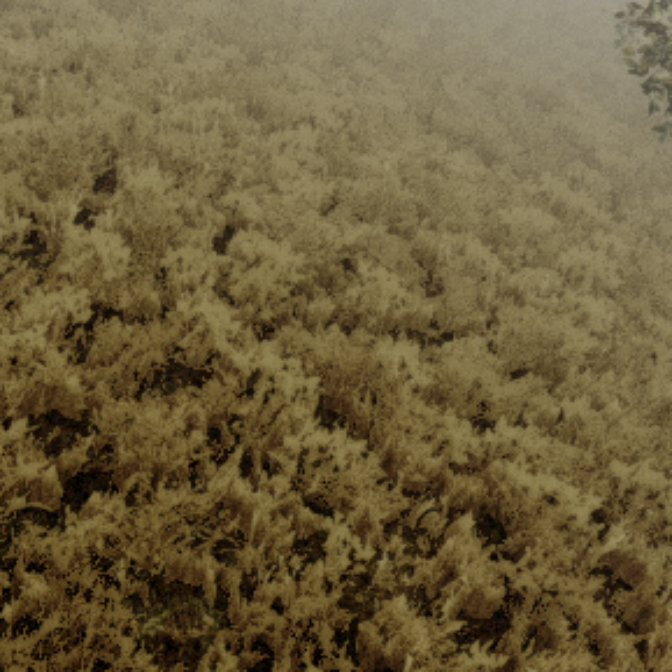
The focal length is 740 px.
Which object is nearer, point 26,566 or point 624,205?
point 26,566

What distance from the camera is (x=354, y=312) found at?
21.8ft

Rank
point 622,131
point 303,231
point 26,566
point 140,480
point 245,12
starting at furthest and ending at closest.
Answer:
point 622,131 > point 245,12 > point 303,231 > point 140,480 > point 26,566

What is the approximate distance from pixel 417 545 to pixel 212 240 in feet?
11.1

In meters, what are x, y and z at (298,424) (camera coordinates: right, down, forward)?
(-0.26, 0.54, 5.12)

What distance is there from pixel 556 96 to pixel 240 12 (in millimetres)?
6456

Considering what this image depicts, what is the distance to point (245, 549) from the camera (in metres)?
4.61

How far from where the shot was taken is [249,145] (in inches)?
322

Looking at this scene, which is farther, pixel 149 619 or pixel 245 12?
pixel 245 12

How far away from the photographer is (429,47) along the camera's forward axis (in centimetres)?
1416

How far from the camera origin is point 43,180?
6.58 metres

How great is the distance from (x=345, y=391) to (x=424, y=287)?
232 centimetres

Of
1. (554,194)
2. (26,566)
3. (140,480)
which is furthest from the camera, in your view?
(554,194)

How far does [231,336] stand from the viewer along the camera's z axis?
5.45 m

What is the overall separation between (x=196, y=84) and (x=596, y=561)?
20.9 feet

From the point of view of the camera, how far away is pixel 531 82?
1373 cm

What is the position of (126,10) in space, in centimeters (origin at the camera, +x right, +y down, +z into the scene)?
(-327, -508, 1072)

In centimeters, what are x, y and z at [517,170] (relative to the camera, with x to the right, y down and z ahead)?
(262, -244, 1067)

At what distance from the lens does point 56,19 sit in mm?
9027

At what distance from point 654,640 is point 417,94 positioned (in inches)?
322

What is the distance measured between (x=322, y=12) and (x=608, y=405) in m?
10.3

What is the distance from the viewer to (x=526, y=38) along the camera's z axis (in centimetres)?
1788

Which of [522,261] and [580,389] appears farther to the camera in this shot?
[522,261]
